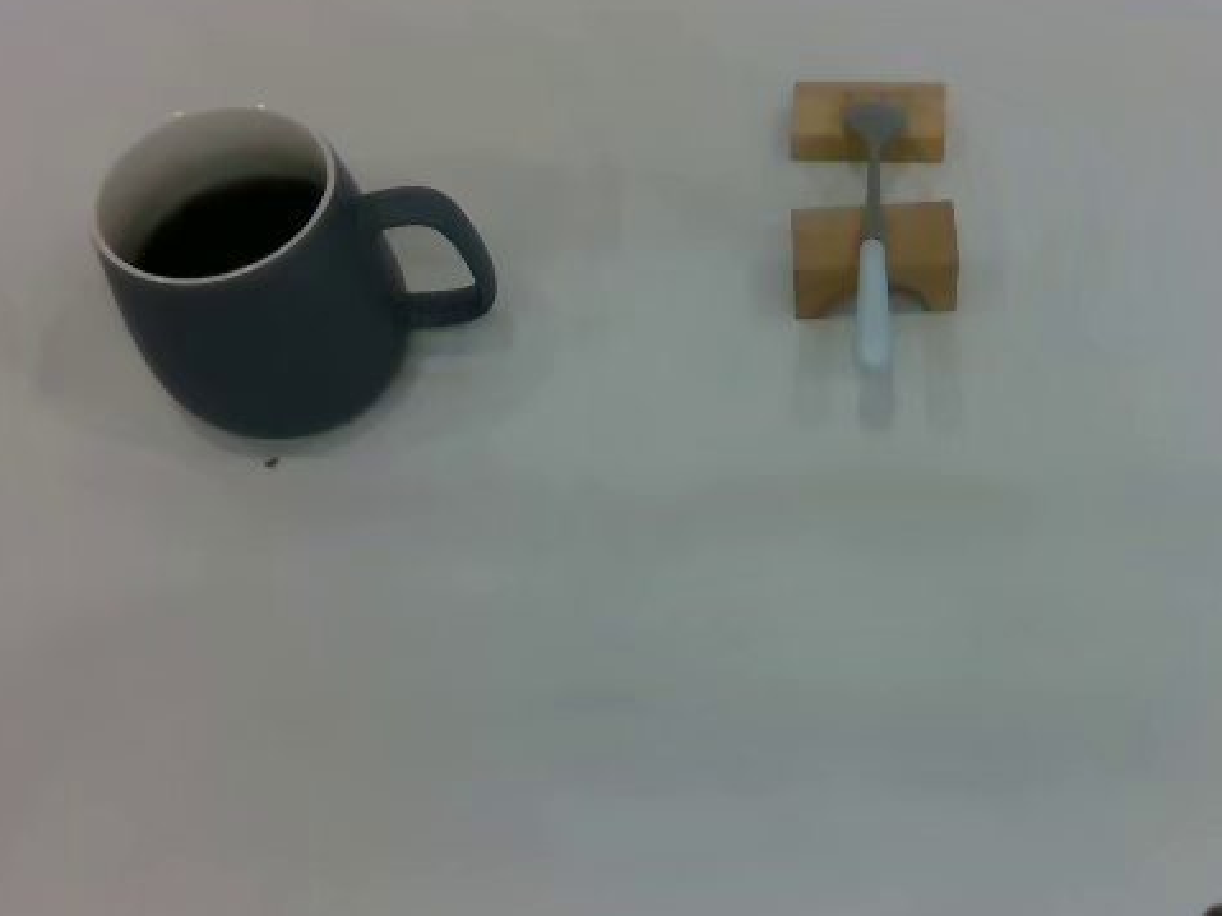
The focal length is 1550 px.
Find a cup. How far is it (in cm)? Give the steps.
Location: (269, 307)
Edge pixels: (145, 359), (359, 189)
Size in pixels = sqrt((359 - 145)**2 + (359 - 189)**2) = 273 px
Actual size ~ 9.9 cm
Depth = focal length * actual size / size in pixels = 1550 * 9.9 / 273 = 56.2 cm
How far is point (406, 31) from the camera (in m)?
0.670
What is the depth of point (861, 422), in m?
0.566
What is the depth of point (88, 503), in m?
0.557
